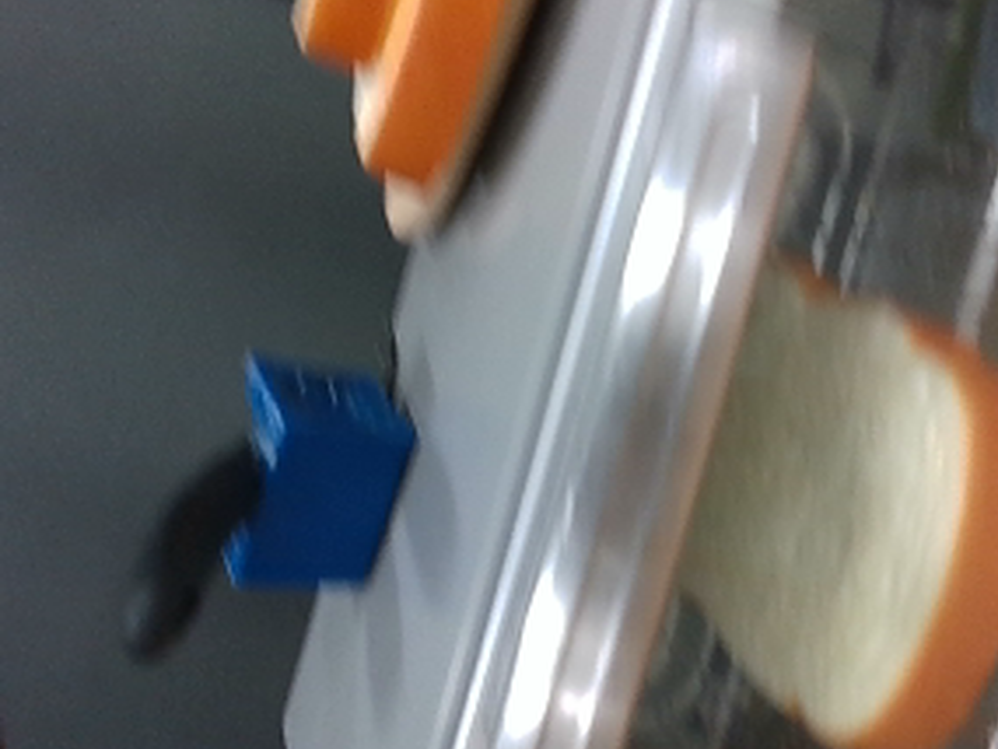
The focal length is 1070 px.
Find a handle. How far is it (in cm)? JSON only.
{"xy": [180, 558], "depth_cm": 23.6}
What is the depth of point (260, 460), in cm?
28.8
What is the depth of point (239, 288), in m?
0.529
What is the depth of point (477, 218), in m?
0.303
